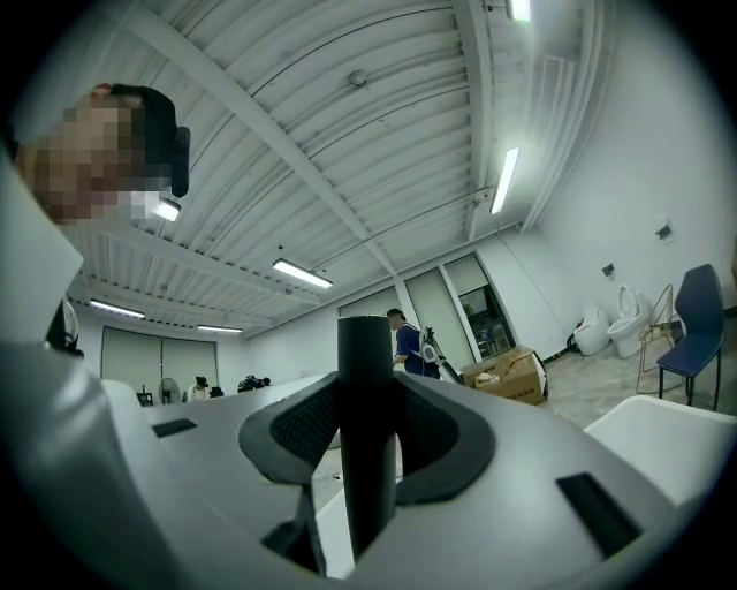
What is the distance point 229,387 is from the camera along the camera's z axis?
4.056m

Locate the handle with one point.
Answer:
(366,437)

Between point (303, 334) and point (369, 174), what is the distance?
158.66 inches

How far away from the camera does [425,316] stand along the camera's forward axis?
3397 mm

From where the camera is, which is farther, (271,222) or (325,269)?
(325,269)

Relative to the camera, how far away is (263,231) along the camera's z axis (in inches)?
73.08

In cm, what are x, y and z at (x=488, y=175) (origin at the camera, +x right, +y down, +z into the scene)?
(161.0, -155.6, 179.6)

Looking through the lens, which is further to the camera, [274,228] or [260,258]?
[260,258]

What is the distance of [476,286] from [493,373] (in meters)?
1.856

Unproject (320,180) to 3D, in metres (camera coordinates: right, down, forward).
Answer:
(-0.444, -1.026, 1.410)

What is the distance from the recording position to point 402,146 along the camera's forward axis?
1378mm

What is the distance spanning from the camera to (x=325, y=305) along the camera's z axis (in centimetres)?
434.7

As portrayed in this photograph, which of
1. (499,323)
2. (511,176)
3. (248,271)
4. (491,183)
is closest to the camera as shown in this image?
(511,176)

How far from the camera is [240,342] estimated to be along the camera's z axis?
4.972 m

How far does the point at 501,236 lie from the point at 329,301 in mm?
4087

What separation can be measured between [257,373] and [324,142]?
20.253 feet

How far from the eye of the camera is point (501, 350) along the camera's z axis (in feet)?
9.205

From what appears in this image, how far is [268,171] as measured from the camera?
49.22 inches
